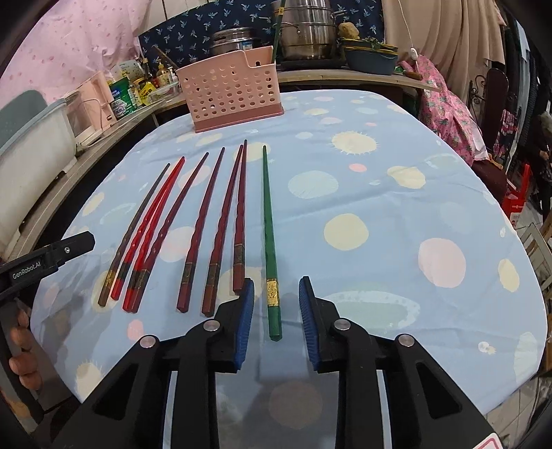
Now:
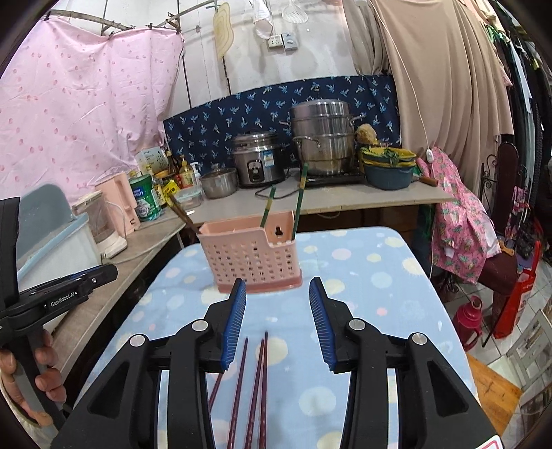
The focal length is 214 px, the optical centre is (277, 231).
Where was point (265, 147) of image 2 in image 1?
[243, 39]
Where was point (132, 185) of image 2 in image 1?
[108, 84]
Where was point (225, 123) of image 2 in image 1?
[202, 27]
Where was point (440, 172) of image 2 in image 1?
[425, 72]
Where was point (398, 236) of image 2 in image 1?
[382, 95]
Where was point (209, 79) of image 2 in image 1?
out of view
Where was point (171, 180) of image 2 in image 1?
[148, 82]
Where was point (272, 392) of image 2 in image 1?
[252, 182]
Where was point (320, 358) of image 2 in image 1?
[309, 150]
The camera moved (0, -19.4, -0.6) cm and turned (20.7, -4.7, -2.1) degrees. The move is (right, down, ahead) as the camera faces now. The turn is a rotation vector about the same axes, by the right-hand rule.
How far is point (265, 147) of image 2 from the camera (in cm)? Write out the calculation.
Match in image 1: (243, 39)
Lens distortion: too large to triangulate
Estimated depth: about 93.7 cm
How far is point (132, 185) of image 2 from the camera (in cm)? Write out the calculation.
Match in image 1: (108, 84)
Lens distortion: too large to triangulate
Estimated depth: about 77.6 cm
